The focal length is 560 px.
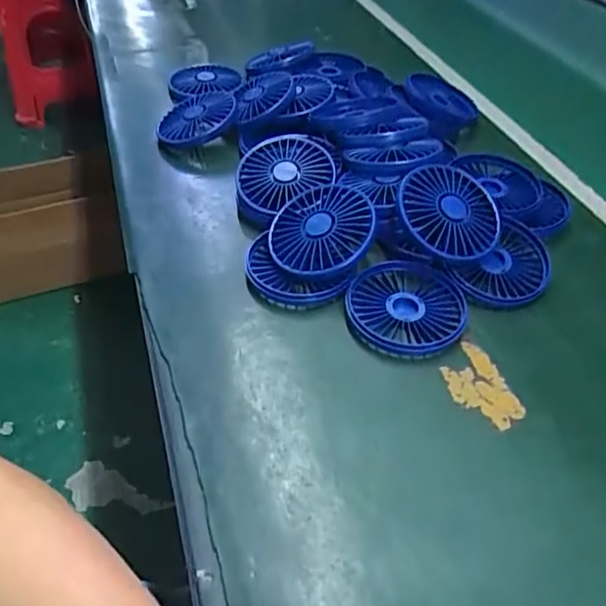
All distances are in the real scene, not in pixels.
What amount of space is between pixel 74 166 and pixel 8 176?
0.572 feet

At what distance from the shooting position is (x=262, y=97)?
0.59 metres

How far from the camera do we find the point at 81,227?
125.4 centimetres

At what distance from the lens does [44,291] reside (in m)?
1.34

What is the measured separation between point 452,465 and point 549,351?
0.12m

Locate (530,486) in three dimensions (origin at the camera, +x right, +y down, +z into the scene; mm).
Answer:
(134, 109, 331)

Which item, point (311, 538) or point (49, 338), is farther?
point (49, 338)

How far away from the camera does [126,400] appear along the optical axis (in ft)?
3.76

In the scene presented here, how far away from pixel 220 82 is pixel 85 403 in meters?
0.77

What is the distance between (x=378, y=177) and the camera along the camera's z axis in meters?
0.47

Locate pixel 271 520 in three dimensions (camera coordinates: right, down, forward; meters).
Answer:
(-0.018, 0.122, 0.314)

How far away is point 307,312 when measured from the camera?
422 millimetres

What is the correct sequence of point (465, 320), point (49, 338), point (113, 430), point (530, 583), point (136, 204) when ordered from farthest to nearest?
point (49, 338) > point (113, 430) > point (136, 204) > point (465, 320) > point (530, 583)

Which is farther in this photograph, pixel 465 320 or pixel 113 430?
pixel 113 430

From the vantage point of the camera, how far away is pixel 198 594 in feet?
0.95

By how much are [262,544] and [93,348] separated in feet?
3.48

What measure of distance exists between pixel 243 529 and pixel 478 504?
0.14 meters

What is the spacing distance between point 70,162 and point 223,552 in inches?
46.76

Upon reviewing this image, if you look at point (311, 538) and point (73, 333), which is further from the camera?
point (73, 333)

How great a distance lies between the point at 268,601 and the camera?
0.29 m

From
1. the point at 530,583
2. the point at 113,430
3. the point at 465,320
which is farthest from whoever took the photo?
the point at 113,430

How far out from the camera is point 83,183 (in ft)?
4.17

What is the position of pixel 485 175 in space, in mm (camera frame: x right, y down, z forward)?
(174, -122, 534)
